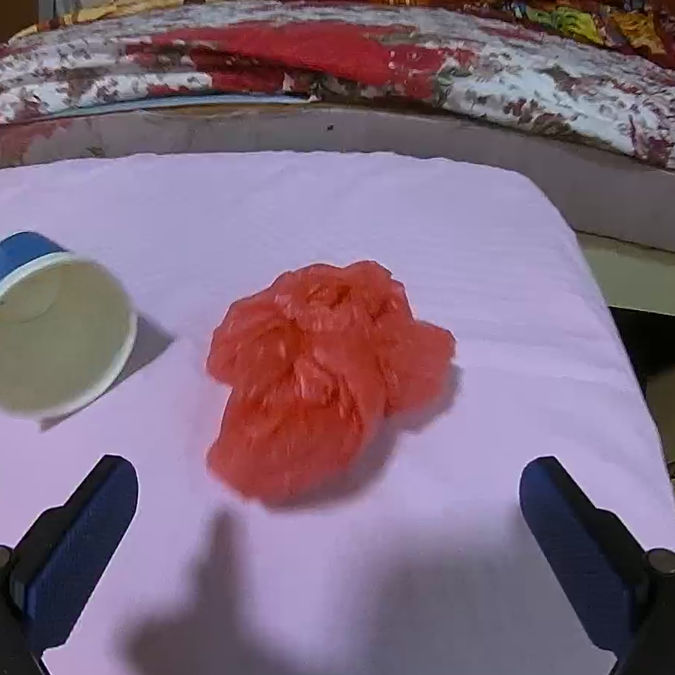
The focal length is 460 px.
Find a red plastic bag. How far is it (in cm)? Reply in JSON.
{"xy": [315, 374], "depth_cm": 14.1}
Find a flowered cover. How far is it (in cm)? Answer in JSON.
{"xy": [398, 74], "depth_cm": 36.2}
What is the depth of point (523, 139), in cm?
37.2
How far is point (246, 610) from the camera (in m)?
0.126
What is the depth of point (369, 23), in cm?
49.4
